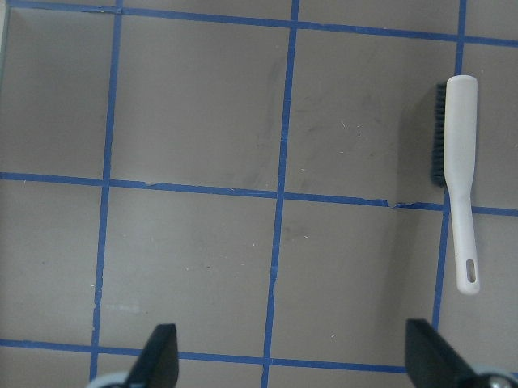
Should the jaws be shifted right to match up with the white brush handle at pixel (461, 86)? Yes or no?
Answer: yes
Estimate how much forward motion is left before the fingertips come level with the white brush handle at pixel (461, 86). Reply in plain English.
Answer: About 33.3 cm.
In the image seen by the wrist camera, must the arm shift upward or downward to aim at the white brush handle at pixel (461, 86)? Reply in plain English.
Answer: I'd say up.
